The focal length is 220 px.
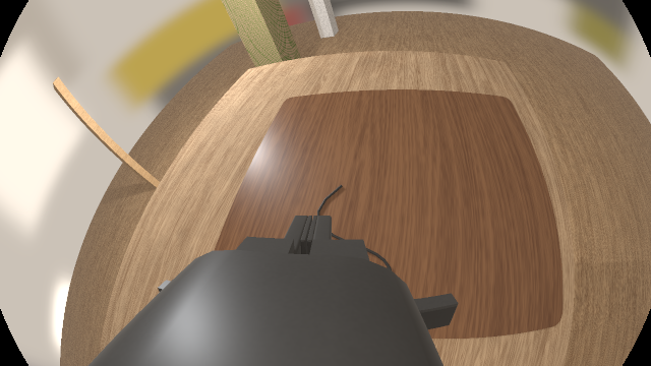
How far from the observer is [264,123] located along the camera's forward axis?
388mm

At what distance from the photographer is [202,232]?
11.18 inches

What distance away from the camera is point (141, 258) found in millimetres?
290

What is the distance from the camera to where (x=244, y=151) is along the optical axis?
357 mm

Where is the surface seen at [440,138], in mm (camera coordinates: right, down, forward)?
(157, -60, 263)

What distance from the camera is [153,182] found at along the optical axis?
174.7cm

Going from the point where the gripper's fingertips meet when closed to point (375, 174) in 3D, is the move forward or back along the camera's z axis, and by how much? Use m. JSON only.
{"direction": "forward", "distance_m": 0.150}

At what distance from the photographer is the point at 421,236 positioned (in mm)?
204

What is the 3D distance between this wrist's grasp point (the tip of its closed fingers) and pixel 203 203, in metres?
0.282

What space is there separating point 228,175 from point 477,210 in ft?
1.179

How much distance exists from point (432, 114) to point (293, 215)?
0.250 m

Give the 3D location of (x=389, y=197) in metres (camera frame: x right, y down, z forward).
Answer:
(0.072, 0.017, 0.239)

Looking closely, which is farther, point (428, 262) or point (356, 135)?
point (356, 135)

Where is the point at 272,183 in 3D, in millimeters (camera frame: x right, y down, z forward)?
(-75, 1, 298)

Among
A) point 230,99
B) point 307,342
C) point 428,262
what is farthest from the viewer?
point 230,99

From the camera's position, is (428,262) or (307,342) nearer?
(307,342)

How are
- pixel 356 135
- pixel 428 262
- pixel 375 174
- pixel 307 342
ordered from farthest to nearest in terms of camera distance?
pixel 356 135 > pixel 375 174 > pixel 428 262 > pixel 307 342

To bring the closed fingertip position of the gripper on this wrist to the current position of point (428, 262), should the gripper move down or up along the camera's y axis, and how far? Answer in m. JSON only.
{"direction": "down", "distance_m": 0.052}

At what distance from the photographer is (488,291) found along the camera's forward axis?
0.493 ft

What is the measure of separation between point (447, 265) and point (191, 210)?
372 mm

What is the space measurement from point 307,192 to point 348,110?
16.1 cm

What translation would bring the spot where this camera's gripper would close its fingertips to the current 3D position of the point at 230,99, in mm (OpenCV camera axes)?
(-246, -248, 397)

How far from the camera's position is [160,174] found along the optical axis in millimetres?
1952

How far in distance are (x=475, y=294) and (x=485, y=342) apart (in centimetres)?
5.2

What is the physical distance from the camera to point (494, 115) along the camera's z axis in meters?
0.259

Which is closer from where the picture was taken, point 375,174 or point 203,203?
point 375,174

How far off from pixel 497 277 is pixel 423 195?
0.124 metres
